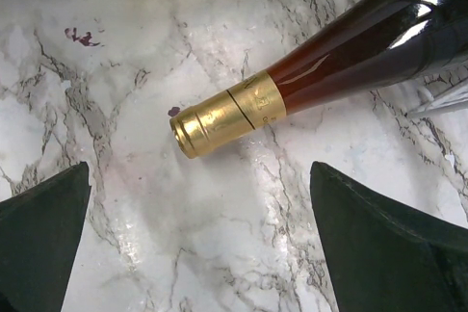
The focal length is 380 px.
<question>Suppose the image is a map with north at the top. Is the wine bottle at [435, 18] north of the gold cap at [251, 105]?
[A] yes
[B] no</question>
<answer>A</answer>
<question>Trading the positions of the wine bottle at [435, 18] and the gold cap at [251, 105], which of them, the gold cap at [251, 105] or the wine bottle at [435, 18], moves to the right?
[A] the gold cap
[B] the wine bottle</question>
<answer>A</answer>
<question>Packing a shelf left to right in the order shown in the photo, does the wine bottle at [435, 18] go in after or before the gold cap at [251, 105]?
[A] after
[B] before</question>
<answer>A</answer>
